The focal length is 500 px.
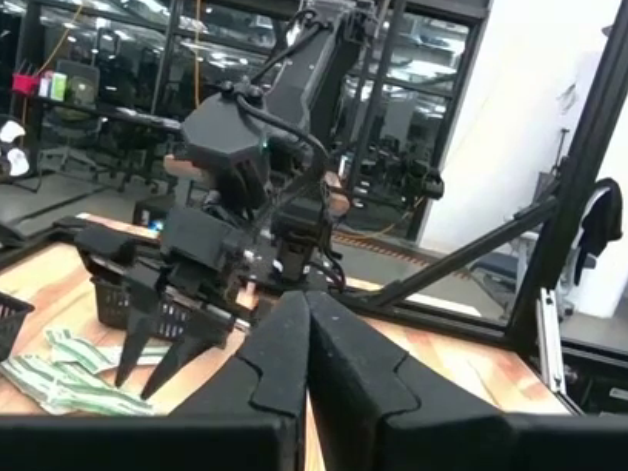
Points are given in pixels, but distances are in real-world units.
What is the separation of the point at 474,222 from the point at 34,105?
3.301 metres

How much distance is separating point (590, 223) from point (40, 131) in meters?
3.618

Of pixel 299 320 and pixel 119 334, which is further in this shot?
pixel 119 334

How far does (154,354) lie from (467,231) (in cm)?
345.8

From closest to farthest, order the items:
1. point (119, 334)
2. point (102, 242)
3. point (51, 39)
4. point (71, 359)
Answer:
point (102, 242) < point (71, 359) < point (119, 334) < point (51, 39)

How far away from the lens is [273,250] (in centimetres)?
74.9

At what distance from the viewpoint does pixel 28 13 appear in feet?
11.351

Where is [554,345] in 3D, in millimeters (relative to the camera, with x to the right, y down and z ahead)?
(323, 149, 708)

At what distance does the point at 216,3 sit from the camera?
3478 millimetres

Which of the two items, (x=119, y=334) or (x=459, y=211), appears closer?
(x=119, y=334)

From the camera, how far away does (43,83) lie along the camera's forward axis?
3.363m

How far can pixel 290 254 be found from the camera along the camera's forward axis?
75.5cm

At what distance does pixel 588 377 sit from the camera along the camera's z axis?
774mm

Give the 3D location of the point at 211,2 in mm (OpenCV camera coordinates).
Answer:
(-733, -1665, 3474)

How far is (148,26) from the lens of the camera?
349.3cm

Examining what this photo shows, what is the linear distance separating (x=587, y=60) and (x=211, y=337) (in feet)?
12.816

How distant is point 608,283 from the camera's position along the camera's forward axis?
11.729 ft

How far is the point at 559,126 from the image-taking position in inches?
141.61

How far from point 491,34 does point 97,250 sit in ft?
12.192

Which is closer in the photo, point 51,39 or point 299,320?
point 299,320

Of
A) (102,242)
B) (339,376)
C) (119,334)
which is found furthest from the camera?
(119,334)

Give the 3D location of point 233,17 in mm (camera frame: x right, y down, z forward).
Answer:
(-582, -1558, 3501)

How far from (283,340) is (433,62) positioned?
3.838 metres
